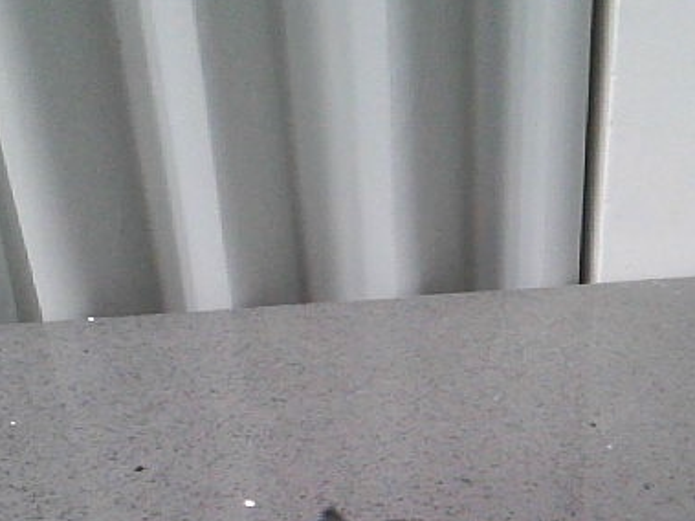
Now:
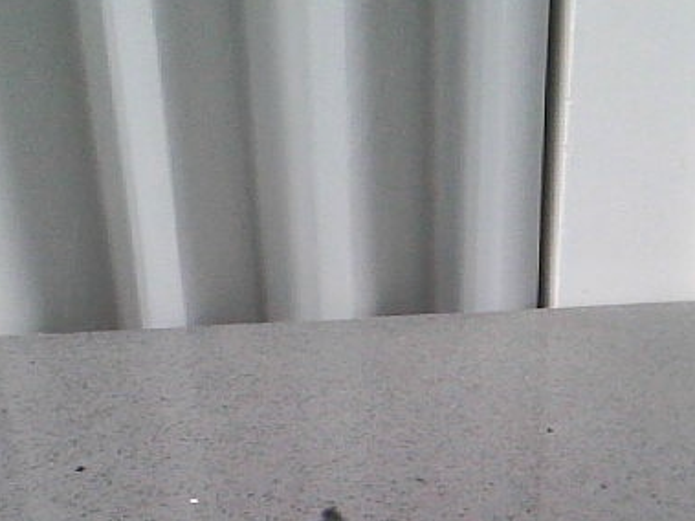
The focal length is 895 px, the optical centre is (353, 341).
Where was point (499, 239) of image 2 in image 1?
[541, 216]
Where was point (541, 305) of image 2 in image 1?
[584, 280]
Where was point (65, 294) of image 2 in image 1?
[112, 278]
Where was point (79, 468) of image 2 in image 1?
[138, 468]
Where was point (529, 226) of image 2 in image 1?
[570, 202]
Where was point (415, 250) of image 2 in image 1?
[455, 228]
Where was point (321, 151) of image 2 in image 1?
[361, 133]
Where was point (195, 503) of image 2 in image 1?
[250, 506]
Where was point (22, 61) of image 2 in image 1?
[62, 52]
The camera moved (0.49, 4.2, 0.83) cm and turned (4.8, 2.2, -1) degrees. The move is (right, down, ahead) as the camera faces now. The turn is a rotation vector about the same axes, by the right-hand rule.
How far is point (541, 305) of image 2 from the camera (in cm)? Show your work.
In image 1: (584, 280)
Lens distortion: small
Without the rotation = (584, 280) rotated by (-4.8, -2.2, 1) degrees = (548, 359)
Parallax in y = 359 - 305 = 54 px
Pixels from centre = 359 - 341 = 18 px
Depth = (focal length * move down - pixels from centre * move ahead) / parallax = (895 * 4.2 - 18 * 0.83) / 54 = (3759 - 14.94) / 54 = 3744.06 / 54 = 69.3 cm
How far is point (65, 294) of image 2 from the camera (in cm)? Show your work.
In image 1: (112, 278)
Lens distortion: small
Without the rotation = (112, 278) rotated by (-4.8, -2.2, 1) degrees = (76, 348)
Parallax in y = 348 - 294 = 54 px
Pixels from centre = 348 - 341 = 7 px
Depth = (focal length * move down - pixels from centre * move ahead) / parallax = (895 * 4.2 - 7 * 0.83) / 54 = (3759 - 5.81) / 54 = 3753.19 / 54 = 69.5 cm
